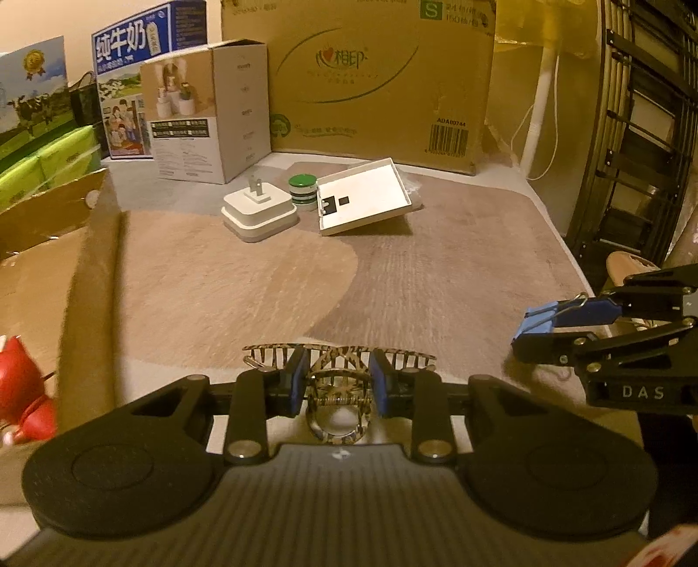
Depth to the white charger at x=259, y=212, please. Give it in meters. Format: JSON
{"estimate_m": 0.285}
Let me know the depth of the brown rug at x=436, y=271. Give it in meters. Format: JSON
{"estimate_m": 0.271}
From the camera, how far is the tilted white tray at x=364, y=196, in meters? Format: JSON
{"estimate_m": 0.317}
